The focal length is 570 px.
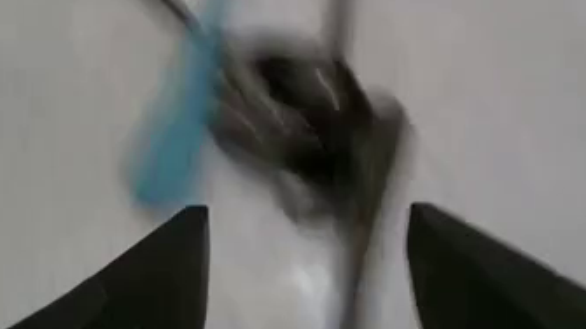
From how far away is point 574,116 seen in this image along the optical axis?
0.185 m

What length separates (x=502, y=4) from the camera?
8.01 inches

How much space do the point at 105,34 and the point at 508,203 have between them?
0.137m

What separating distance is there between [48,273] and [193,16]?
0.096 m

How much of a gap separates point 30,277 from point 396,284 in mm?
99

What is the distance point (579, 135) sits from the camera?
0.182m

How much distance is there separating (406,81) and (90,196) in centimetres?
10.5

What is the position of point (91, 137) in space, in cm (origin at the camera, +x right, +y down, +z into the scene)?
(-6.2, -0.8, 16.8)

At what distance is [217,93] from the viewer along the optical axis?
6.52 inches

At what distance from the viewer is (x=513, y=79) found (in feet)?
0.622

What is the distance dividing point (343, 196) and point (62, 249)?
8.0cm

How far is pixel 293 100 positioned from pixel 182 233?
7.6 cm

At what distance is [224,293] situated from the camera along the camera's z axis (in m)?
0.153

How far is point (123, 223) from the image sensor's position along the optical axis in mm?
158

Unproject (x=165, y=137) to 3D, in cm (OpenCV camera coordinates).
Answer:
(-3.8, -0.8, 16.6)

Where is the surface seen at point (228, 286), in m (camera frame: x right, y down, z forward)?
(-0.018, 0.033, 0.154)

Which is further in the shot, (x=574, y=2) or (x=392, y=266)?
(x=574, y=2)

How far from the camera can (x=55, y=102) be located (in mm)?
172

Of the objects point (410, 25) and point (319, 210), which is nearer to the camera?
point (319, 210)

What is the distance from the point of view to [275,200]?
165 millimetres
